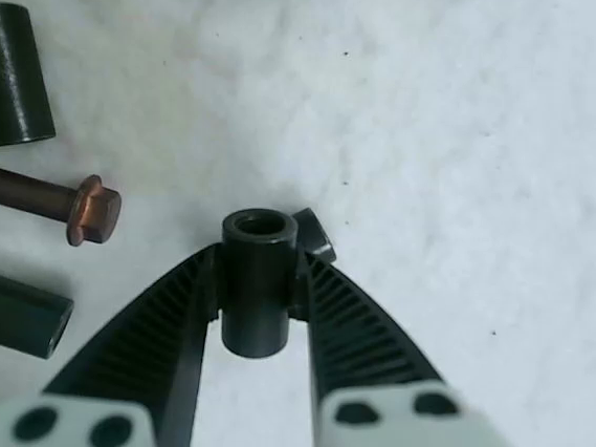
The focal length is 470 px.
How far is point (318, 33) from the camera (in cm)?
13.7
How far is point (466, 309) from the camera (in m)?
0.16
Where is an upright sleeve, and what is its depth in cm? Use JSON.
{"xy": [257, 306], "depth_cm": 12.3}
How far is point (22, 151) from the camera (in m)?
0.14
